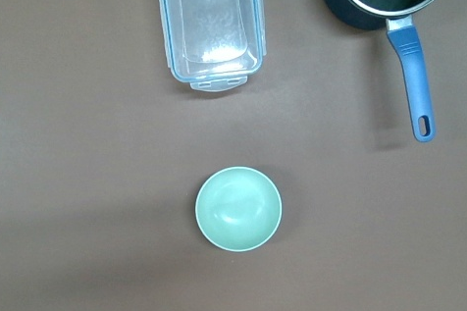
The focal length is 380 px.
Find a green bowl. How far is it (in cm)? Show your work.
Pixel: (237, 203)
Opposite edges: (195, 209), (282, 209)
Span in the image = 282 − 195 = 87 px
Physical span ≈ 13.9 cm
Depth = focal length × physical span / span in the image = 380 × 13.9 / 87 = 60.7 cm
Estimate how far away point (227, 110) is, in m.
0.611
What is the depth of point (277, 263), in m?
0.657
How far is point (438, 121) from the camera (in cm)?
61.0
